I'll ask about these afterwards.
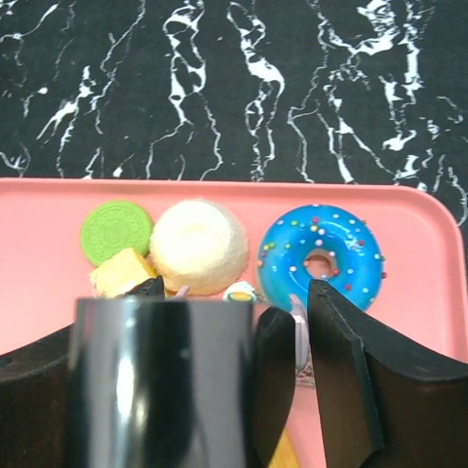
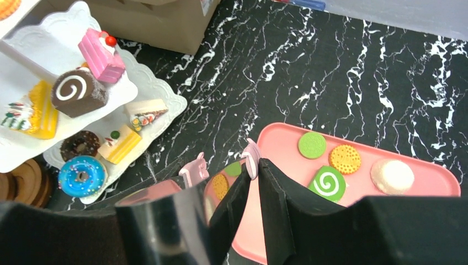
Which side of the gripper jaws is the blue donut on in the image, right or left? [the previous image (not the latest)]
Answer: right
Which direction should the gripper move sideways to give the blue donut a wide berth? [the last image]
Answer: right
